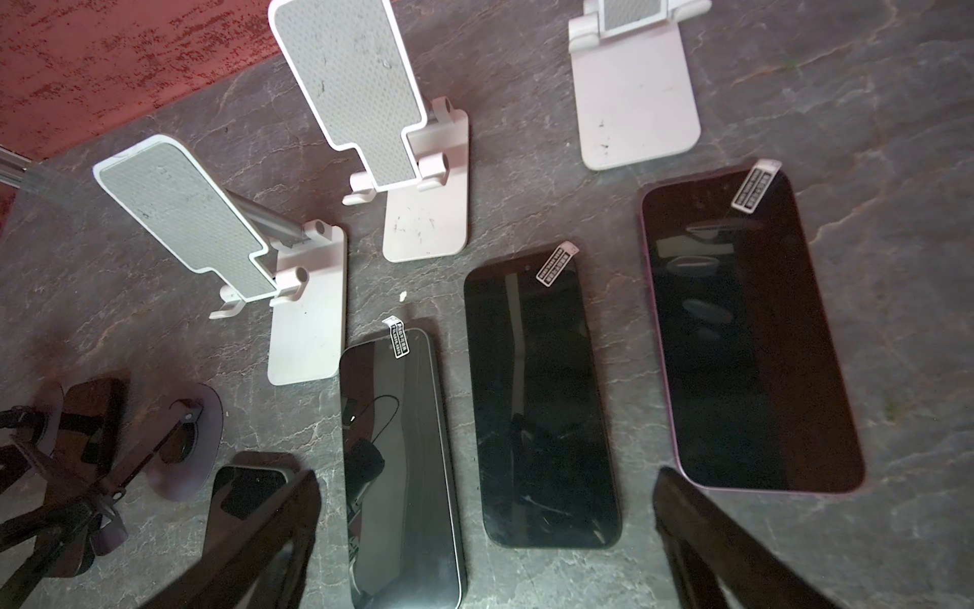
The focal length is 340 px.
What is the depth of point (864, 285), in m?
0.162
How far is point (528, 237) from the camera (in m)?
0.225
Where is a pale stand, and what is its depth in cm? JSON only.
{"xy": [634, 92], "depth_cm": 21.6}
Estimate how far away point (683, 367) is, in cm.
17.1
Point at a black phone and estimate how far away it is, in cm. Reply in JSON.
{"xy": [549, 502], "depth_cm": 17.7}
